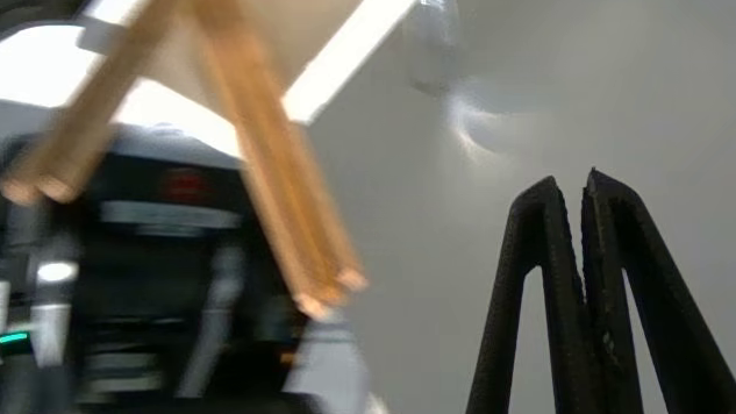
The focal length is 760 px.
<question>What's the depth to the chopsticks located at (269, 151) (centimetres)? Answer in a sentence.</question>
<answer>Measured from the camera, the chopsticks located at (269, 151) is 27.7 cm away.</answer>
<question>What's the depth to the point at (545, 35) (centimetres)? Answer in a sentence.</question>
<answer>Measured from the camera, the point at (545, 35) is 28.5 cm away.</answer>
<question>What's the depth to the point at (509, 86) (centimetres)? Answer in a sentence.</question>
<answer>Measured from the camera, the point at (509, 86) is 28.8 cm away.</answer>
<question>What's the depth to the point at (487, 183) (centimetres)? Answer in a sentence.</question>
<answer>Measured from the camera, the point at (487, 183) is 28.1 cm away.</answer>
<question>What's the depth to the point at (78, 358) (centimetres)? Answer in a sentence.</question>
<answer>Measured from the camera, the point at (78, 358) is 72.7 cm away.</answer>
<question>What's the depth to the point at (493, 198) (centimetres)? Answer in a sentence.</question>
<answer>Measured from the camera, the point at (493, 198) is 27.8 cm away.</answer>
